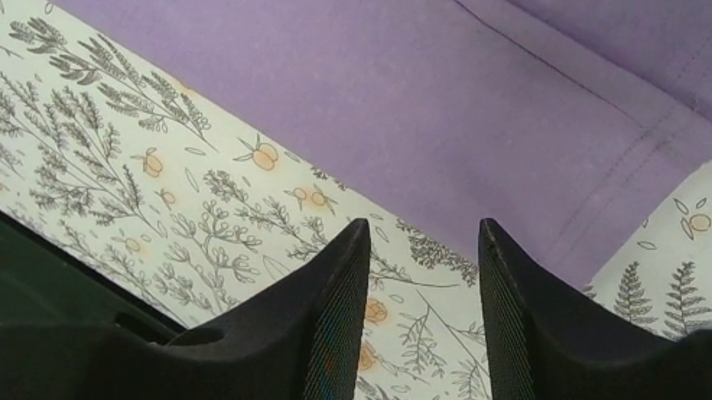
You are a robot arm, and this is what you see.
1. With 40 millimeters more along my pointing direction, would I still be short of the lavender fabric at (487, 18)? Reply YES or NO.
YES.
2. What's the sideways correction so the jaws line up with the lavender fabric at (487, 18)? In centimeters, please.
Right by 2.1 centimeters.
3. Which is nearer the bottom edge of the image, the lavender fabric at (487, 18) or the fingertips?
The fingertips.
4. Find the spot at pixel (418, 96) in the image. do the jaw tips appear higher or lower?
Lower.
